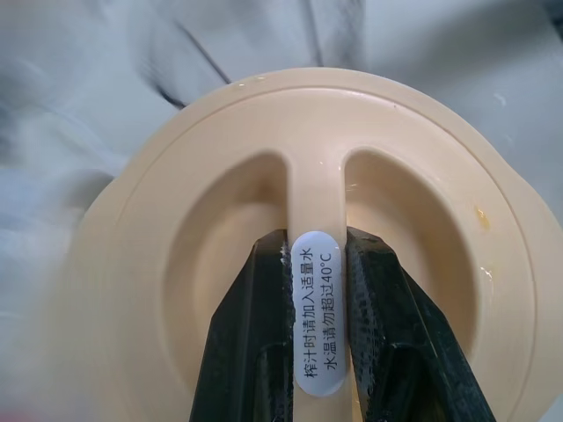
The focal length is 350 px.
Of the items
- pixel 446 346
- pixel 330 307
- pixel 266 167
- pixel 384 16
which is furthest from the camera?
pixel 384 16

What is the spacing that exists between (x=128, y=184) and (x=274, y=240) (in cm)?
4.8

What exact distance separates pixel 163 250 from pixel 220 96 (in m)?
0.05

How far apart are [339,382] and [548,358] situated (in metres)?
0.06

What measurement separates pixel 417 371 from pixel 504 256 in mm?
56

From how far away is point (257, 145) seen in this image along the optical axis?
0.10 metres

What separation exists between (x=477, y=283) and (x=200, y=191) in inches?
3.25

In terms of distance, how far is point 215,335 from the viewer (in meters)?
0.06

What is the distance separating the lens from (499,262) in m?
0.10

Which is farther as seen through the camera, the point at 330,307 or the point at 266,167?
the point at 266,167

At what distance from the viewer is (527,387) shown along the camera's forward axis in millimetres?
87

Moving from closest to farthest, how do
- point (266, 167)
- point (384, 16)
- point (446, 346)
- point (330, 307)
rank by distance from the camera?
1. point (446, 346)
2. point (330, 307)
3. point (266, 167)
4. point (384, 16)

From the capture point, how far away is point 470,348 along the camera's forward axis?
92 mm

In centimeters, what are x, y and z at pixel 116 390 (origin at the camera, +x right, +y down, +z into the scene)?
(-4.2, 4.6, 8.6)

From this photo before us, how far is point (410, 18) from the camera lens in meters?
0.36

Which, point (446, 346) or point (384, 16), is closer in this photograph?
point (446, 346)

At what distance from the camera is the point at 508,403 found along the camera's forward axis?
0.282 ft

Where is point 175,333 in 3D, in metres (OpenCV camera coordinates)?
(-0.029, 0.034, 0.094)

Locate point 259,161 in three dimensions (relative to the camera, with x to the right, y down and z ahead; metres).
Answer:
(-0.007, -0.014, 0.104)

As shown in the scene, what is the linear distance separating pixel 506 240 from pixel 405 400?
0.197 ft

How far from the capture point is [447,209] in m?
0.10

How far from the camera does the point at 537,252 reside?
97mm
